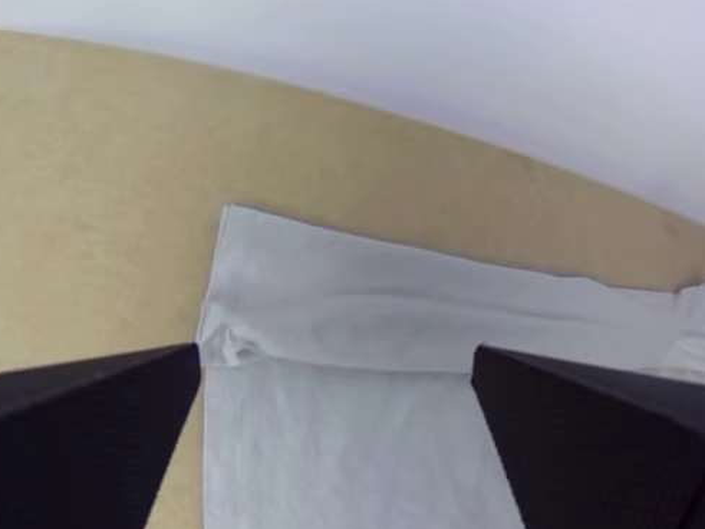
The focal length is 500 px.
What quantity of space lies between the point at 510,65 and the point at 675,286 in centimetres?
37.2

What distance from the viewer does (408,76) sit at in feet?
1.512

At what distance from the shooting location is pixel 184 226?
0.325 m

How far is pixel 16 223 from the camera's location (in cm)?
27.1

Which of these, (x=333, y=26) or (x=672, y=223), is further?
(x=672, y=223)

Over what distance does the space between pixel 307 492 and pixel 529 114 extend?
446 mm

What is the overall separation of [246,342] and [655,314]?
468 millimetres

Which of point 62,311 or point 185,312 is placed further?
point 185,312

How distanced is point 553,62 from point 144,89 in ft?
1.298

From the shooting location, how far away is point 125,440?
73 millimetres

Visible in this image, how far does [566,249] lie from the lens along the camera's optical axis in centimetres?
48.9

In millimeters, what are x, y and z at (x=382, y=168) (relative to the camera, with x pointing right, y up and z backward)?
(27, 84, -434)

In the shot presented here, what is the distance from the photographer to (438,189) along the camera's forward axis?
1.482ft

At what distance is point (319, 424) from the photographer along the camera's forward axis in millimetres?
295

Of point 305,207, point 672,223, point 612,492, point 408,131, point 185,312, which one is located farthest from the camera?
point 672,223

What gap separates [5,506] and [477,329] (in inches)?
14.49

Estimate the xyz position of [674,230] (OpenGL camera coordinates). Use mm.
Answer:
(488, 42, -639)

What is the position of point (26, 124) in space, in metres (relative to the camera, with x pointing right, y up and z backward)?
(-0.247, 0.102, -0.306)

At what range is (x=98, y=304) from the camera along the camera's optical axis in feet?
0.898

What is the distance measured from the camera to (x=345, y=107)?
1.498ft

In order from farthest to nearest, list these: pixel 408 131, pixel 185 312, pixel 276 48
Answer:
1. pixel 408 131
2. pixel 276 48
3. pixel 185 312

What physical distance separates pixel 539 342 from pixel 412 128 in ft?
0.790
